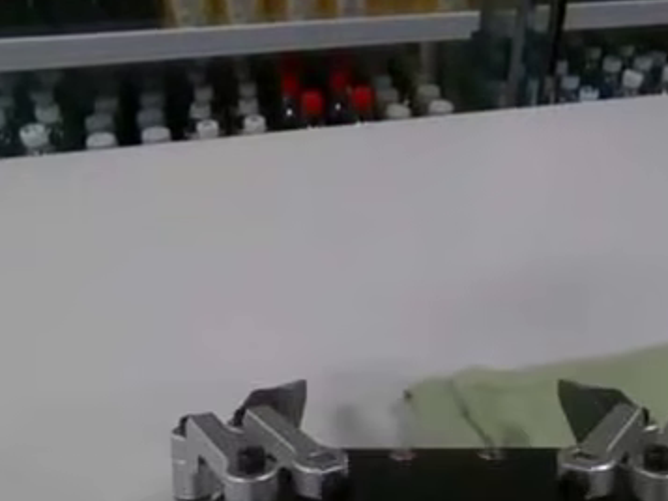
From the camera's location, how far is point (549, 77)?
85.2 centimetres

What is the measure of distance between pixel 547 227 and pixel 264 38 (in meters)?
0.601

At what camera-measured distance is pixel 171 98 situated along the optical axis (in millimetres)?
1025

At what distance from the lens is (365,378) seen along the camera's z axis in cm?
25.2

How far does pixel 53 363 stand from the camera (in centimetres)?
26.5

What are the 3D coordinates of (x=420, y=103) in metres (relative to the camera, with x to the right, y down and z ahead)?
(0.142, -0.239, 0.994)

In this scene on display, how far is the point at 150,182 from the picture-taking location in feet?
1.229

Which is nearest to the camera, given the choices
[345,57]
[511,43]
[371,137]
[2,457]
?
[2,457]

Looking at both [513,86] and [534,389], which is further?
[513,86]

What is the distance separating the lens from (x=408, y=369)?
25.5cm

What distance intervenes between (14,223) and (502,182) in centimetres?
27.4

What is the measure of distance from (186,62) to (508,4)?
0.527m

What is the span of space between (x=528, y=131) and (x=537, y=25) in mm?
473

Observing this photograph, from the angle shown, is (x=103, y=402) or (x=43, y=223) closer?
(x=103, y=402)

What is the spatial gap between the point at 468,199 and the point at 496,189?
2.2 cm

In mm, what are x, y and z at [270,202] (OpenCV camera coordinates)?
(-35, -27, 355)

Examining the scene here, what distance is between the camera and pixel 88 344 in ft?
0.893

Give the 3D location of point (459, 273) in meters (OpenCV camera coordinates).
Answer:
(0.063, 0.012, 0.303)

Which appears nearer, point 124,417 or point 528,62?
point 124,417

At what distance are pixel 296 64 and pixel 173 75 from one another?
0.699 ft

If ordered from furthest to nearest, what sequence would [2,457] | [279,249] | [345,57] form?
1. [345,57]
2. [279,249]
3. [2,457]

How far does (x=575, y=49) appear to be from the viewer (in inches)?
43.48

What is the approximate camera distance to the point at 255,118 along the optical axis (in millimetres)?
927
